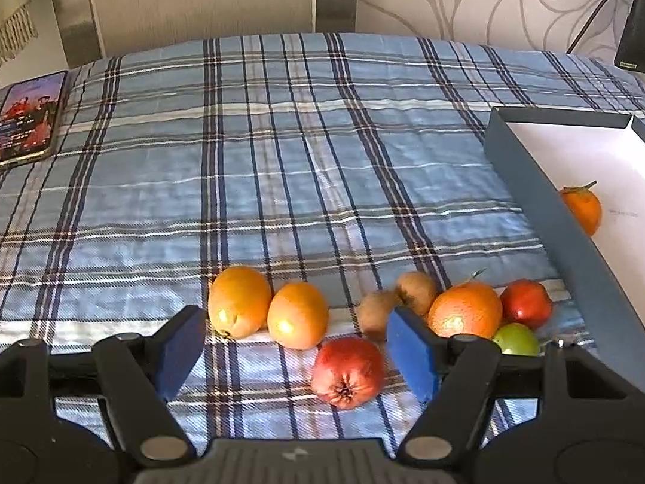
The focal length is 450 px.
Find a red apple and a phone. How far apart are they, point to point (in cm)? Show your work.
Red apple: at (349, 365), depth ≈ 18.2 cm
Phone: at (24, 128), depth ≈ 36.0 cm
Gap in the image plane ≈ 31.5 cm
Depth gap = 36.0 - 18.2 = 17.8 cm
Total distance = sqrt(gap in the image plane^2 + depth gap^2) = sqrt(31.5^2 + 17.8^2) = 36.2 cm
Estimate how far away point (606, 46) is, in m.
0.618
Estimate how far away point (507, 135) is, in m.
0.301
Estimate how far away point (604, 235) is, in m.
0.269
